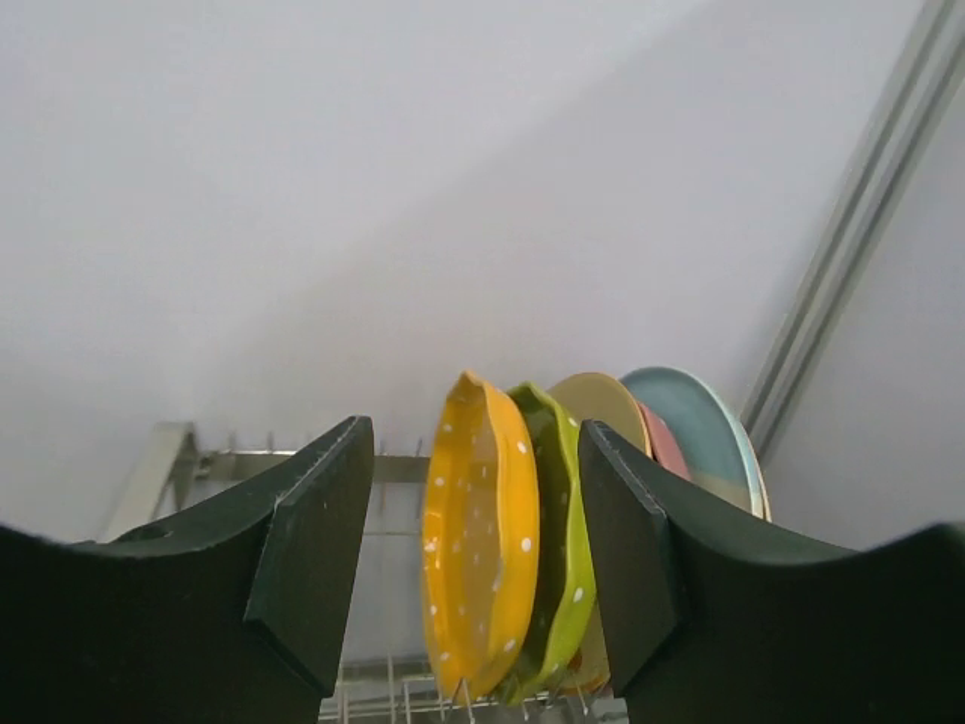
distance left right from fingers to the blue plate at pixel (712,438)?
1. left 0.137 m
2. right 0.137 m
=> 2. right 0.137 m
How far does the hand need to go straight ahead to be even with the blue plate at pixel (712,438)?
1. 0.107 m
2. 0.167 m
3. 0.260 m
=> 1. 0.107 m
